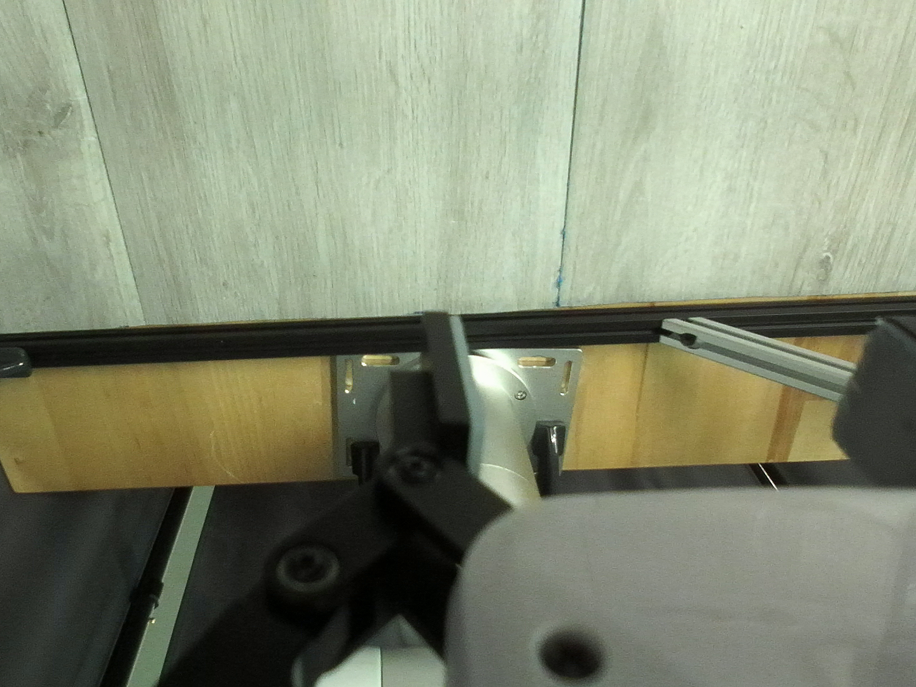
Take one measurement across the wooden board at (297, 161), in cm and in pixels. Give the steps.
Actual span ≈ 30.4 cm
Edge pixels: (107, 161), (568, 161)
Apparent span = 568 − 107 = 461 px
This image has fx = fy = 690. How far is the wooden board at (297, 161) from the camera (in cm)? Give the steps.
Depth = focal length × actual span ÷ apparent span = 690 × 30.4 ÷ 461 = 45.5 cm
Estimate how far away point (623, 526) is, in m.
0.078
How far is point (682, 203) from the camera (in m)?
0.464
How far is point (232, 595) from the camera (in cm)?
75.4
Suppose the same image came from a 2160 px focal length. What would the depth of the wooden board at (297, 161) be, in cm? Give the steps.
Depth = focal length × actual span ÷ apparent span = 2160 × 30.4 ÷ 461 = 142.4 cm
